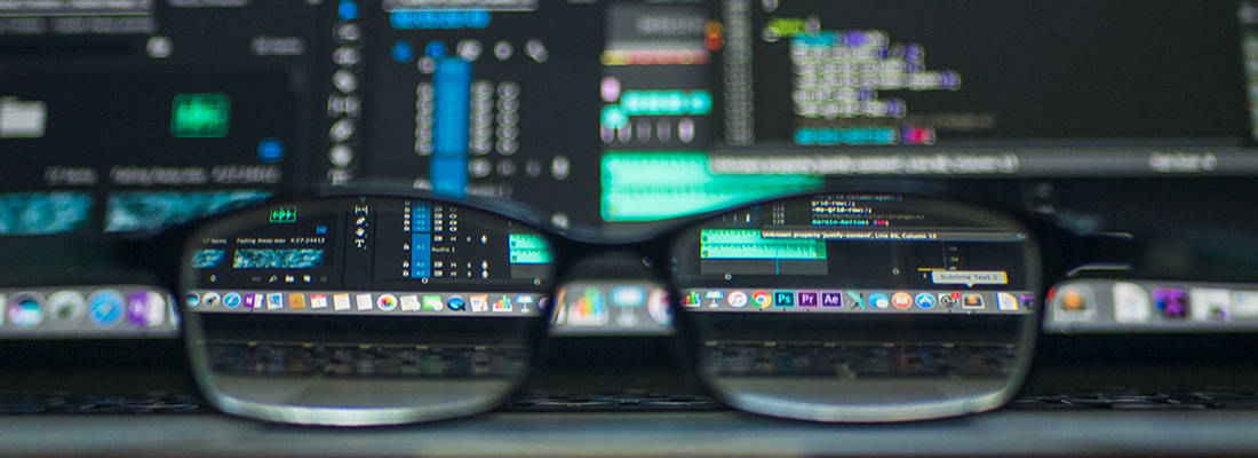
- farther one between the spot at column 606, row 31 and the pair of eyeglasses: The spot at column 606, row 31.
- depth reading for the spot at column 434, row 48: 5.3 inches.
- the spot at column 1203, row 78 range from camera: 5.1 inches.
